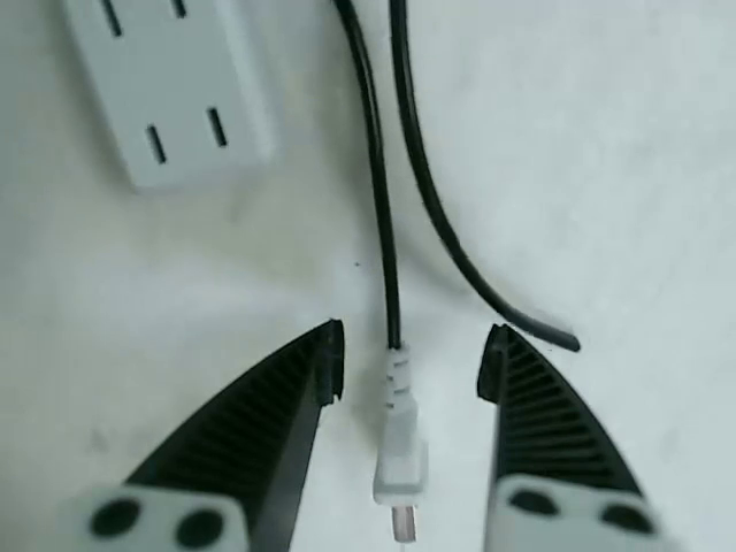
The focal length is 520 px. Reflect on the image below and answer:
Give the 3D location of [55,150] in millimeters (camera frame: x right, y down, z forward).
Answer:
(-71, -28, 122)

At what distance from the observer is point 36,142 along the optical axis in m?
0.122

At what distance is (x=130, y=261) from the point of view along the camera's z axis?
0.132 meters

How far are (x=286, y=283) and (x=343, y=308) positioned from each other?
0.016 meters

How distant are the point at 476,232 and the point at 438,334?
0.096 feet

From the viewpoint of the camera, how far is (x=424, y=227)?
0.424ft

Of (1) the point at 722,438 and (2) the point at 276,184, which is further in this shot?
(1) the point at 722,438

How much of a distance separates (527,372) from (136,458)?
0.378ft

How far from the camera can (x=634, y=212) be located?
0.423 ft

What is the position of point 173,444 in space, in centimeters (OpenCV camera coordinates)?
(-3.2, 3.0, 8.9)

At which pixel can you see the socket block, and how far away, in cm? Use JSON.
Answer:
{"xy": [174, 93], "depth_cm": 9.8}

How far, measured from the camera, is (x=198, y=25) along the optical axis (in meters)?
0.095

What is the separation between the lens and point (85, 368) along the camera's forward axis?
14.3cm

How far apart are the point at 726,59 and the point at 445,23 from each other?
0.213 feet

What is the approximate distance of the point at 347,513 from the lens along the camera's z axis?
0.529 feet

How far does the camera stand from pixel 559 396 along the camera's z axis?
0.100m

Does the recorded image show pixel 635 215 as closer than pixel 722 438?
Yes
